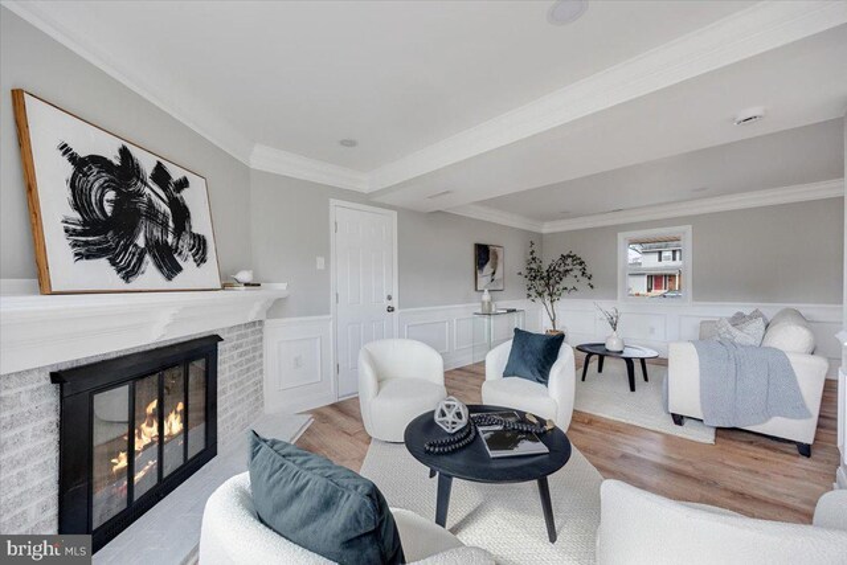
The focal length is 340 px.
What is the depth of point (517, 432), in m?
1.68
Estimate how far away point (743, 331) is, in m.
2.75
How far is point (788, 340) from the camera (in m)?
2.51
